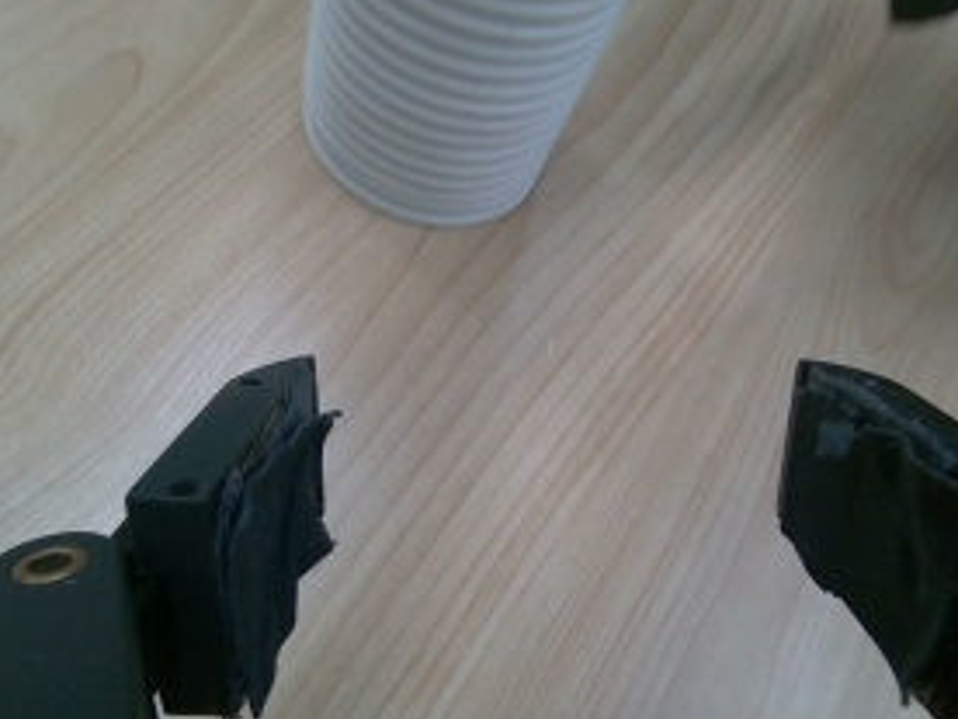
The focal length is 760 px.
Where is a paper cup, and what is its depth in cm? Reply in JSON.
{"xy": [449, 64], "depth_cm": 16.1}
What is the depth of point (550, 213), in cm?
22.4
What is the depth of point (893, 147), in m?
0.28
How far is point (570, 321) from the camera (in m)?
0.21
